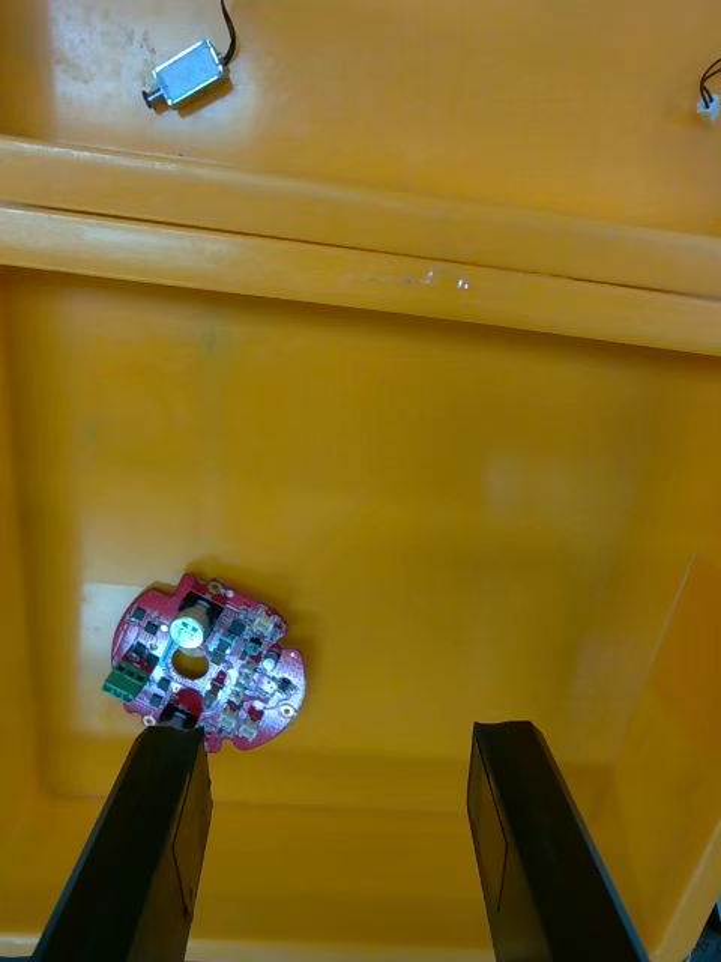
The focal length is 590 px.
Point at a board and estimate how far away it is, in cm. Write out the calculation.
Location: (208, 675)
Opposite edges: (117, 626), (303, 704)
Size in the image = sqrt((303 - 117)^2 + (704 - 626)^2) = 202 px
Actual size ≈ 9.2 cm
Distance = focal length * actual size / size in the image = 590 * 9.2 / 202 = 26.9 cm
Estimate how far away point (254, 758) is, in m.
0.301
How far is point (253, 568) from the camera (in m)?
0.262
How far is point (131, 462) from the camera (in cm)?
24.2
